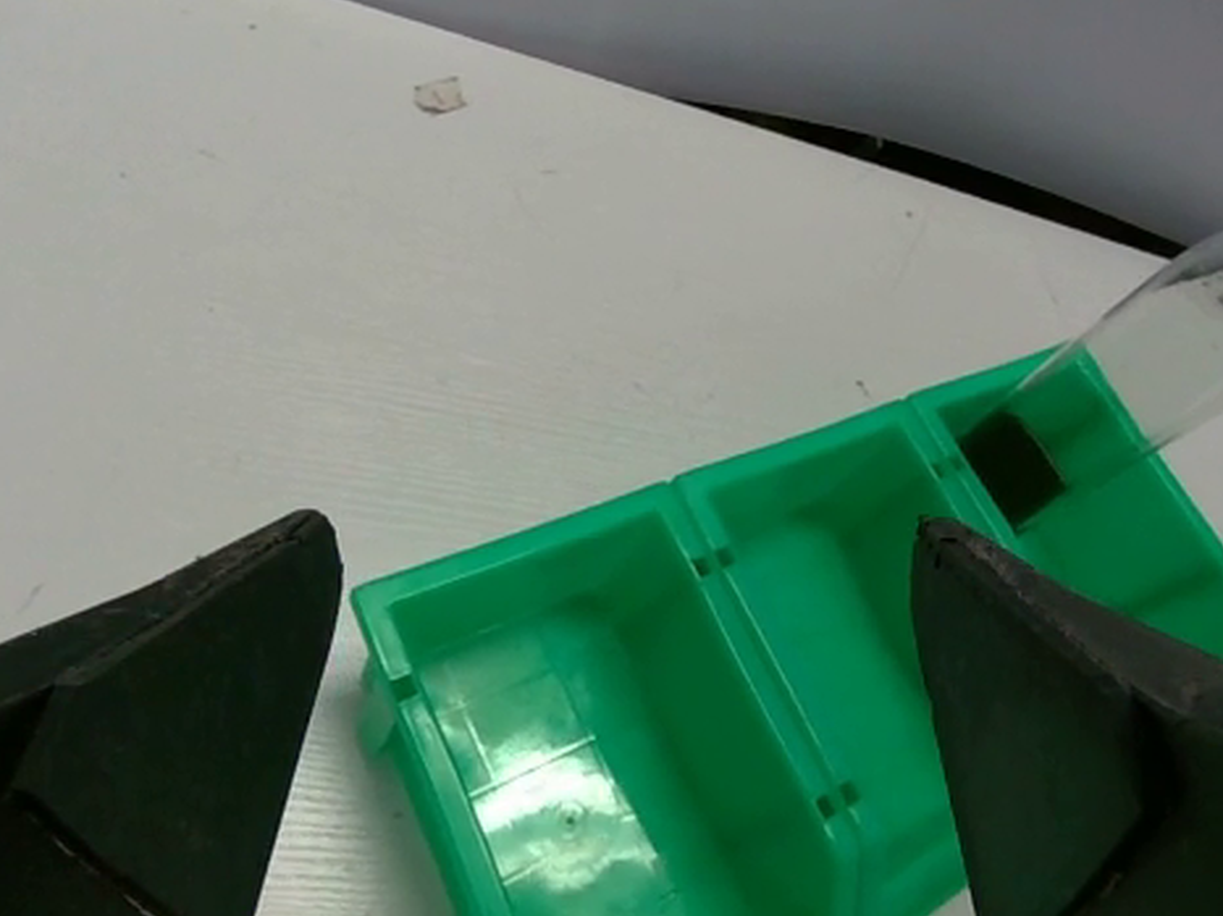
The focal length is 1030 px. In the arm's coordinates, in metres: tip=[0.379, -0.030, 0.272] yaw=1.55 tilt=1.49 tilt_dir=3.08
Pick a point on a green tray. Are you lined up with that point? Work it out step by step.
Green tray: at (644, 712)
Going straight down, the gripper lands at: (367, 865)
Gap right in the image ≈ 0.098 m
Gap up in the image ≈ 0.062 m
Image right, in the arm's axes = (cos(yaw), sin(yaw)) = (cos(1.55), sin(1.55)) = (0.021, 1.000)
Image up, in the arm's axes = (-sin(yaw), cos(yaw)) = (-1.000, 0.021)
Move = gap right × image right + gap up × image up = 0.098 × (0.021, 1.000) + 0.062 × (-1.000, 0.021) = (-0.060, 0.099) m
Goal = tip + move = (0.379, -0.030) + (-0.060, 0.099) = (0.319, 0.069) m
Length of the move = √((-0.060)² + 0.099²) = 0.116 m
Lined up (within 0.02 m)? 0.116 ≥ 0.02, so no
